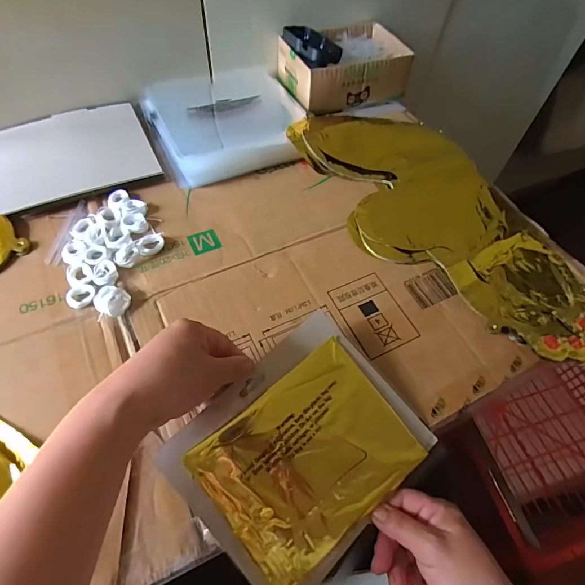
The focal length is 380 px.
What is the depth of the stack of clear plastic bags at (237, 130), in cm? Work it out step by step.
Edges: (161, 149), (302, 108)
Real span ≈ 22.3 cm
Span in pixels = √((302 - 161)² + (149 - 108)²) = 147 px
Distance = focal length · real span / span in pixels = 380 · 22.3 / 147 = 57.6 cm
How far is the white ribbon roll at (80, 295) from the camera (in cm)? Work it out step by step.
Edges: (65, 296), (94, 296)
Real span ≈ 3.1 cm
Span in pixels = 94 - 65 = 29 px
Distance = focal length · real span / span in pixels = 380 · 3.1 / 29 = 40.6 cm
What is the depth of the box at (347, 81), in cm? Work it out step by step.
Edges: (277, 76), (414, 55)
Real span ≈ 22.7 cm
Span in pixels = √((414 - 277)² + (76 - 55)²) = 139 px
Distance = focal length · real span / span in pixels = 380 · 22.7 / 139 = 62.1 cm
